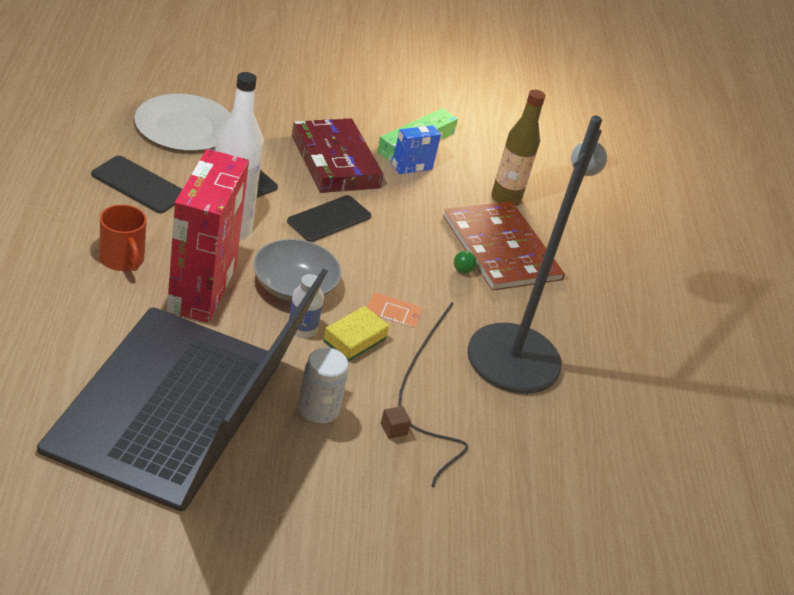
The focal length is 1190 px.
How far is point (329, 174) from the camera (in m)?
2.157
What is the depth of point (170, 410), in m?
1.702
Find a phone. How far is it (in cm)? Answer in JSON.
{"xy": [329, 218], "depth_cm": 210.7}
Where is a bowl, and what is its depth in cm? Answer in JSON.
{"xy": [292, 263], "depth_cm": 199.5}
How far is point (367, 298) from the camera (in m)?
1.977
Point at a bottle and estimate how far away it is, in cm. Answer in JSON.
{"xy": [314, 311], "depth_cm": 184.5}
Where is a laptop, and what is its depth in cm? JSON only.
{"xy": [167, 405], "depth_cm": 170.7}
